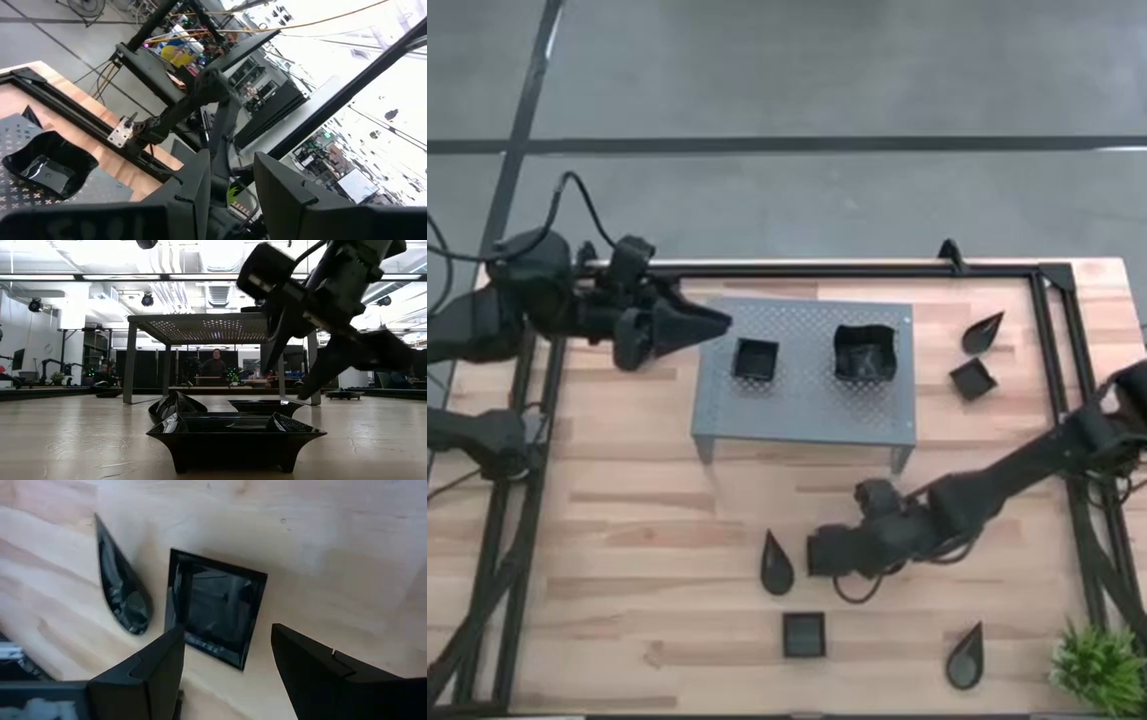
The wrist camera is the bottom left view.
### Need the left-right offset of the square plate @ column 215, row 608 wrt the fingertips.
left by 0.3 inches

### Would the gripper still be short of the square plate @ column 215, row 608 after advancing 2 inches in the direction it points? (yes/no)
no

